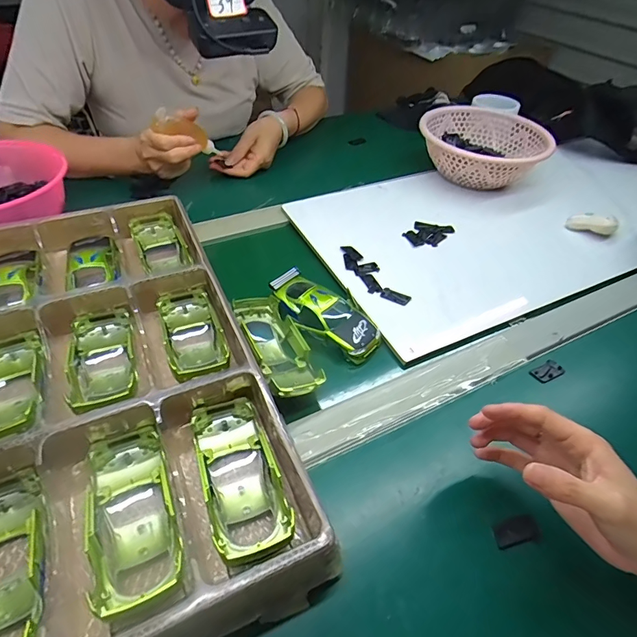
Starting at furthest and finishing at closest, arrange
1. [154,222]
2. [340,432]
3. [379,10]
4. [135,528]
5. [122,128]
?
[379,10], [122,128], [154,222], [340,432], [135,528]

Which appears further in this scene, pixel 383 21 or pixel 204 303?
pixel 383 21

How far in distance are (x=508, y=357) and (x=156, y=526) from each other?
36.4 cm

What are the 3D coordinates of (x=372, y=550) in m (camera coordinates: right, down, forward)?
(0.039, 0.168, 0.300)

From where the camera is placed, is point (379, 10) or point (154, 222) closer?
point (154, 222)

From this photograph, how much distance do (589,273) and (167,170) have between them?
678mm

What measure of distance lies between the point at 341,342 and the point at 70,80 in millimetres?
569

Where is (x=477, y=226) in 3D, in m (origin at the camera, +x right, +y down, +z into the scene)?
(0.289, -0.168, 0.758)

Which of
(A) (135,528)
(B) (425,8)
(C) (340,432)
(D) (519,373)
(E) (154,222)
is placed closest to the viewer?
(A) (135,528)

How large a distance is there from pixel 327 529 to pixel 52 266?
436 mm

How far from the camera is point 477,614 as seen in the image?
0.938 feet

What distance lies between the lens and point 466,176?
643 mm

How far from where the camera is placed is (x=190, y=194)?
67.7 centimetres

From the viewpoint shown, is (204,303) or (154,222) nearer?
(204,303)

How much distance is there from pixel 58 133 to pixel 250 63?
1.126 feet

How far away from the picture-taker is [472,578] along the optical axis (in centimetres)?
29.5

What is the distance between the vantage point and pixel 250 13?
510 millimetres

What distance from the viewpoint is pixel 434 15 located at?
1.101m

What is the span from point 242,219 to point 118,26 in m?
0.331

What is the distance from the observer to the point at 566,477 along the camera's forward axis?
0.251m

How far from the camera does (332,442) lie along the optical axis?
0.363 meters

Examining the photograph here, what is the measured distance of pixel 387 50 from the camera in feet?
4.215

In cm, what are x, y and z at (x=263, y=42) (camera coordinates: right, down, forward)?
(-6.7, -33.6, 50.6)
